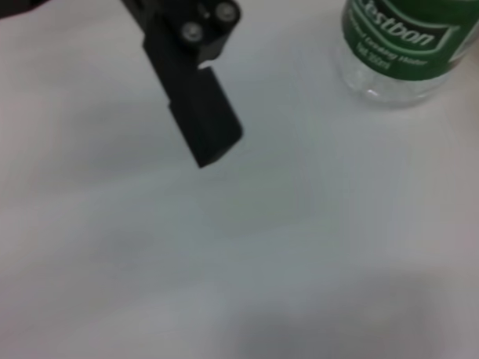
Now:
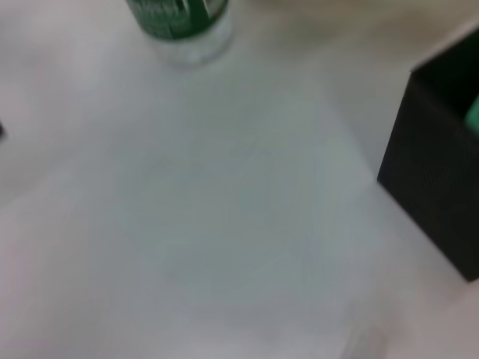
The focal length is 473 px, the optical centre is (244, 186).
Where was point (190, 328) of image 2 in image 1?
out of view
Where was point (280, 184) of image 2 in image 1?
[442, 303]
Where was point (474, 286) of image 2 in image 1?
out of view
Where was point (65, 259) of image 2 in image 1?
[141, 284]
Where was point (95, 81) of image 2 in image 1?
[246, 67]
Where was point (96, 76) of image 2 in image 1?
[249, 61]
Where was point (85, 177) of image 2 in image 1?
[198, 186]
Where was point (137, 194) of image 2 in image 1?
[256, 237]
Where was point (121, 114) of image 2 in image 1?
[265, 124]
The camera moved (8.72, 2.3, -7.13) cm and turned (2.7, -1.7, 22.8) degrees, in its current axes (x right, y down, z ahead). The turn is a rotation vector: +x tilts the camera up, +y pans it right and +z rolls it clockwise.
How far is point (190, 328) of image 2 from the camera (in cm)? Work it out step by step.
Match in image 1: out of view, so can't triangulate
Depth by eye ≈ 25.4 cm
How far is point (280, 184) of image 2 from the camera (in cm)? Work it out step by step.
Match in image 1: (442, 303)
Lens distortion: small
With the camera's turn undone = (442, 303) rotated by (-2.7, 1.7, -22.8) degrees = (495, 237)
Shift in x = 495 − 280 = 215 px
Pixels from centre = 495 − 244 = 251 px
Depth = (focal length × move right − pixels from centre × move ahead) ÷ shift = (473 × 8.72 − 251 × (-7.13)) ÷ 215 = (4124.56 − (-1789.63)) ÷ 215 = 5914.19 ÷ 215 = 27.5 cm
